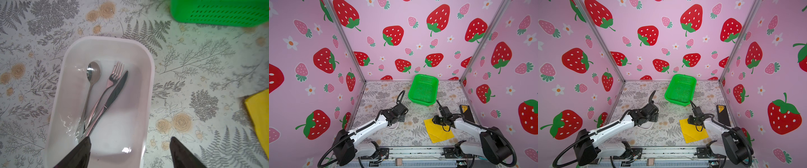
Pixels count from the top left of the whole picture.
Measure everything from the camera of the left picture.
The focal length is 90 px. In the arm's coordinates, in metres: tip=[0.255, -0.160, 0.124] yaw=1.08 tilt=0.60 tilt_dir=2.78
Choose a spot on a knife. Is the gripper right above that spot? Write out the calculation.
Knife: at (116, 90)
Spot straight below the gripper: (134, 119)
Gap right in the image ≈ -0.041 m
Gap up in the image ≈ 0.061 m
Image right, in the arm's axes = (cos(yaw), sin(yaw)) = (cos(1.08), sin(1.08)) = (0.471, 0.882)
Image up, in the arm's axes = (-sin(yaw), cos(yaw)) = (-0.882, 0.471)
Move = gap right * image right + gap up * image up = -0.041 * (0.471, 0.882) + 0.061 * (-0.882, 0.471) = (-0.073, -0.007) m
New position = tip + move = (0.255, -0.160) + (-0.073, -0.007) = (0.182, -0.167) m
Length of the move = sqrt((-0.073)^2 + (-0.007)^2) = 0.073 m
Lined up (within 0.02 m)? 0.073 >= 0.02, so no
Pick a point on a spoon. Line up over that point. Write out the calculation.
Spoon: at (93, 72)
Spot straight below the gripper: (134, 119)
Gap right in the image ≈ -0.095 m
Gap up in the image ≈ 0.099 m
Image right, in the arm's axes = (cos(yaw), sin(yaw)) = (cos(1.08), sin(1.08)) = (0.471, 0.882)
Image up, in the arm's axes = (-sin(yaw), cos(yaw)) = (-0.882, 0.471)
Move = gap right * image right + gap up * image up = -0.095 * (0.471, 0.882) + 0.099 * (-0.882, 0.471) = (-0.132, -0.037) m
New position = tip + move = (0.255, -0.160) + (-0.132, -0.037) = (0.123, -0.197) m
Length of the move = sqrt((-0.132)^2 + (-0.037)^2) = 0.137 m
Already lined up (within 0.02 m)? 0.137 >= 0.02, so no
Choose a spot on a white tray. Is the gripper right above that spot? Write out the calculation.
White tray: at (150, 81)
Spot straight below the gripper: (134, 119)
Gap right in the image ≈ 0.029 m
Gap up in the image ≈ 0.067 m
Image right, in the arm's axes = (cos(yaw), sin(yaw)) = (cos(1.08), sin(1.08)) = (0.471, 0.882)
Image up, in the arm's axes = (-sin(yaw), cos(yaw)) = (-0.882, 0.471)
Move = gap right * image right + gap up * image up = 0.029 * (0.471, 0.882) + 0.067 * (-0.882, 0.471) = (-0.045, 0.057) m
New position = tip + move = (0.255, -0.160) + (-0.045, 0.057) = (0.210, -0.103) m
Length of the move = sqrt((-0.045)^2 + 0.057^2) = 0.073 m
Lined up (within 0.02 m)? 0.073 >= 0.02, so no
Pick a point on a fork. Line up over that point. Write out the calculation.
Fork: at (115, 75)
Spot straight below the gripper: (134, 119)
Gap right in the image ≈ -0.045 m
Gap up in the image ≈ 0.094 m
Image right, in the arm's axes = (cos(yaw), sin(yaw)) = (cos(1.08), sin(1.08)) = (0.471, 0.882)
Image up, in the arm's axes = (-sin(yaw), cos(yaw)) = (-0.882, 0.471)
Move = gap right * image right + gap up * image up = -0.045 * (0.471, 0.882) + 0.094 * (-0.882, 0.471) = (-0.104, 0.005) m
New position = tip + move = (0.255, -0.160) + (-0.104, 0.005) = (0.151, -0.155) m
Length of the move = sqrt((-0.104)^2 + 0.005^2) = 0.104 m
Already lined up (within 0.02 m)? 0.104 >= 0.02, so no
